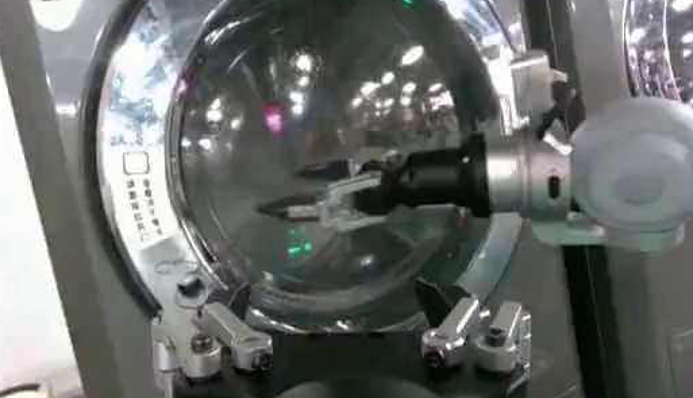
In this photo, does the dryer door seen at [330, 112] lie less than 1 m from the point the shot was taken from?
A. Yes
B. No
A.
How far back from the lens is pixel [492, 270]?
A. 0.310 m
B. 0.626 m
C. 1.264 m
B.
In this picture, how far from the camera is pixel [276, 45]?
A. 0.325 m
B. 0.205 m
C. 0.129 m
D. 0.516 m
D.
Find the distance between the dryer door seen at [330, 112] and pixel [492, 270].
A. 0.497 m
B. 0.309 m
B.
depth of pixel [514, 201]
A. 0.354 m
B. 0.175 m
A.
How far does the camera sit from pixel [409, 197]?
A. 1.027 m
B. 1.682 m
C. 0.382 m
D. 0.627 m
C.
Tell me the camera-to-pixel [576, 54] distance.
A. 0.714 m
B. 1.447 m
A.
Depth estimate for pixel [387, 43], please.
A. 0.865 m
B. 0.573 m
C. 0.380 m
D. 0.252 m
B.
